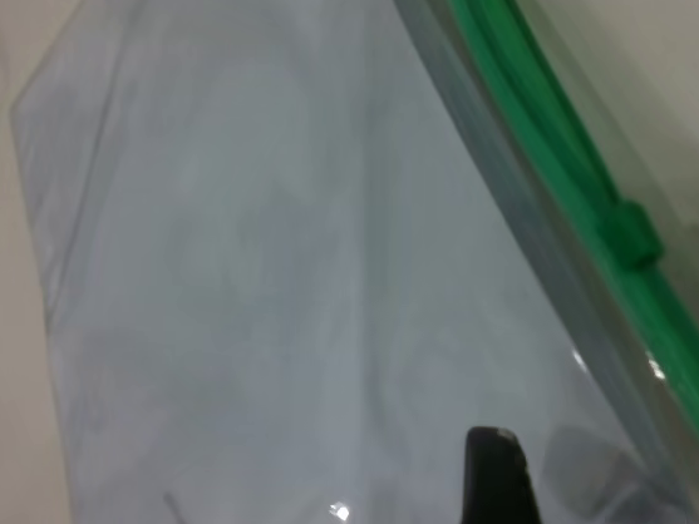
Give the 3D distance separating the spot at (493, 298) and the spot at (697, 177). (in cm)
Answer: It's about 5.0 centimeters.
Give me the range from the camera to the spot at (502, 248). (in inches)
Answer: 6.9 inches, roughly.
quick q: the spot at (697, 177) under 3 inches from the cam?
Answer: no
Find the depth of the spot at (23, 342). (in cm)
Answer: 34.6 centimeters or so.
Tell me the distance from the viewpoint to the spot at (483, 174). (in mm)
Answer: About 183 millimeters from the camera.
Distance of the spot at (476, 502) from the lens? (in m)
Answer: Its depth is about 0.099 meters.
